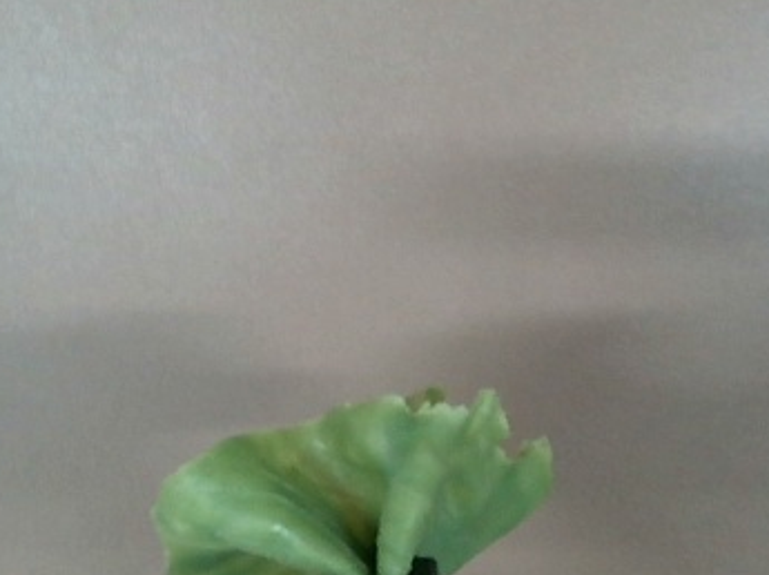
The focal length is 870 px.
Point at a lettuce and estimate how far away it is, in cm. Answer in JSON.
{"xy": [380, 484], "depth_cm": 14.5}
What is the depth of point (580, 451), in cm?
29.2
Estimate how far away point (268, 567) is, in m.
0.15
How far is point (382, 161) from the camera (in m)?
0.28
